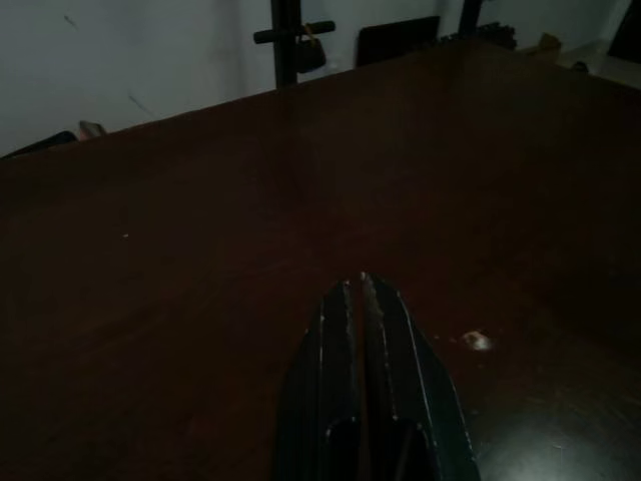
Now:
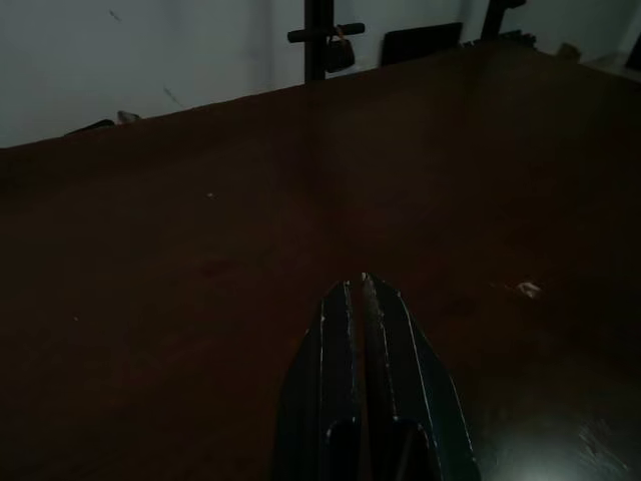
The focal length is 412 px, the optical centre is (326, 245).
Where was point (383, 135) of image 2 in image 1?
[340, 153]
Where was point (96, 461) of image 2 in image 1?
out of view
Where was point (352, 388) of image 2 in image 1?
on the gripper
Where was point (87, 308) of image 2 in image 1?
out of view
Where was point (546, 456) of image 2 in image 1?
out of view
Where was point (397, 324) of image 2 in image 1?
on the gripper
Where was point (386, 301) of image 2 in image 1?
on the gripper
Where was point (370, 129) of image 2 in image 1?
[326, 146]
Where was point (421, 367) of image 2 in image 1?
on the gripper
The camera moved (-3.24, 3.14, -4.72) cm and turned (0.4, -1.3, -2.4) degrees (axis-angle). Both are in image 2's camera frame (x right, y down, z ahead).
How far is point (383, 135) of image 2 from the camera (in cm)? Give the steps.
Same point in image 1: (340, 153)
Lens distortion: small
Corrected for the turn = (340, 153) rotated by (-0.4, 1.3, 2.4) degrees = (353, 157)
Disparity in x = 353 − 383 = -30 px
Pixels from centre = 353 − 326 = 27 px
Depth = (focal length × move right − pixels from centre × move ahead) ÷ disparity = (412 × (-3.24) − 27 × (-4.72)) ÷ (-30) = (-1334.88 − (-127.44)) ÷ (-30) = -1207.44 ÷ (-30) = 40.2 cm
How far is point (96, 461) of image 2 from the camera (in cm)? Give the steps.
Same point in image 1: out of view, so can't triangulate
Depth by eye ≈ 17.2 cm
